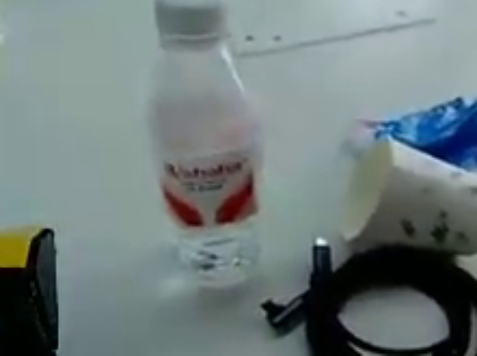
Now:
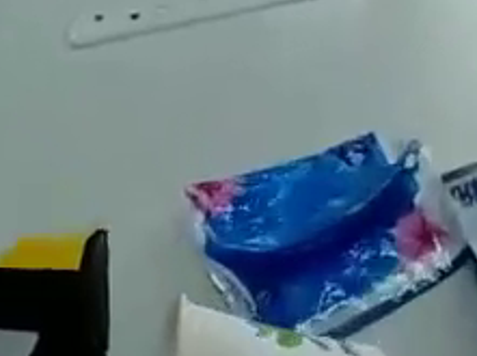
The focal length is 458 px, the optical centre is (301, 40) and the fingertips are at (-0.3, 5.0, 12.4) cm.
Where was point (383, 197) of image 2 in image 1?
[471, 123]
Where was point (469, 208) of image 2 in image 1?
out of view
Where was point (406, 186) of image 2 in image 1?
out of view
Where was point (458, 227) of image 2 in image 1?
out of view
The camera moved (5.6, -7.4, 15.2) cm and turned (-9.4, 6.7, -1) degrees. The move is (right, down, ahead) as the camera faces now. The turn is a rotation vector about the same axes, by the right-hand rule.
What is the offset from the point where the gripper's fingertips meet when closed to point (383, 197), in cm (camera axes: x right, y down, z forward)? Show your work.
Same point in image 1: (471, 123)
Lens distortion: large, but it mostly cancels out here
With the camera's turn undone = (471, 123) rotated by (9.4, -6.7, 1) degrees = (409, 48)
Disparity in y = 48 - 197 = -149 px
Pixels from centre = 48 - 40 = 8 px
Depth = (focal length × move down - pixels from centre × move ahead) / disparity = (458 × (-7.4) - 8 × 15.2) / (-149) = (-3389.2 - 121.6) / (-149) = -3510.8 / (-149) = 23.6 cm
Right of the camera ≈ 4.4 cm
Down from the camera ≈ 8.6 cm
From the fingertips = (right, down, depth) - fingertips = (4.4, 8.6, 23.6) - (-0.3, 5.0, 12.4) = (4.7, 3.6, 11.2) cm
Would the fingertips close on that exact spot? no
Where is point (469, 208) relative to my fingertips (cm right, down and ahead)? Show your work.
Same point in image 1: out of view, so can't triangulate
Depth ≈ 24.7 cm
Right of the camera ≈ 10.0 cm
Down from the camera ≈ 10.0 cm
From the fingertips = (right, down, depth) - fingertips = (10.0, 10.0, 24.7) - (-0.3, 5.0, 12.4) = (10.3, 5.0, 12.3) cm
Would the fingertips close on that exact spot? no
